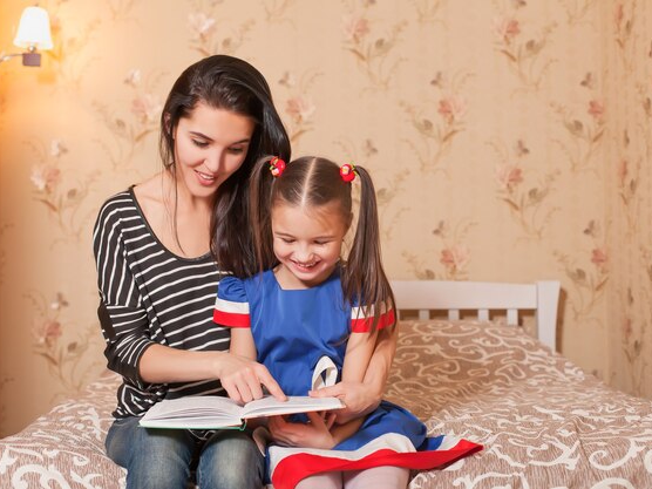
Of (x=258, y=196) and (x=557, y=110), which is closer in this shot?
(x=258, y=196)

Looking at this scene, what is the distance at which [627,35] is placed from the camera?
9.29 feet

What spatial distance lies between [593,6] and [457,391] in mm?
1509

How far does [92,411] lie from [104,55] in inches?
54.5

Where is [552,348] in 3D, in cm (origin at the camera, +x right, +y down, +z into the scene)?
(76, 35, 287)

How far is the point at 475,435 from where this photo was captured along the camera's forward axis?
1.85 meters

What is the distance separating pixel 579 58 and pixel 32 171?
1944mm

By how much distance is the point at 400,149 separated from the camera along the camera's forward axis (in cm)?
300

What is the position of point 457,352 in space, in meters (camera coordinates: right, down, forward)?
(0.40, 0.33, 2.63)

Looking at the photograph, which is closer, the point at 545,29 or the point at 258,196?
the point at 258,196

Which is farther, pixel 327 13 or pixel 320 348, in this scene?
pixel 327 13

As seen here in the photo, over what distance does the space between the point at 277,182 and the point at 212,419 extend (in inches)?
19.5

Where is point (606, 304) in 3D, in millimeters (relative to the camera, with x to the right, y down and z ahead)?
(1006, 214, 3094)

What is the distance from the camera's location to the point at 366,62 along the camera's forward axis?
2977 mm

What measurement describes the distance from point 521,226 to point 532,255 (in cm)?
11

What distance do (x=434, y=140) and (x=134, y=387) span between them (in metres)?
1.65

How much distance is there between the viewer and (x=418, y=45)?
299cm

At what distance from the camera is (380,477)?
148cm

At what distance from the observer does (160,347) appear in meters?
1.57

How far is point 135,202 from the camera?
1.73 meters

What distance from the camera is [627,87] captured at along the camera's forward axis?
2.86m
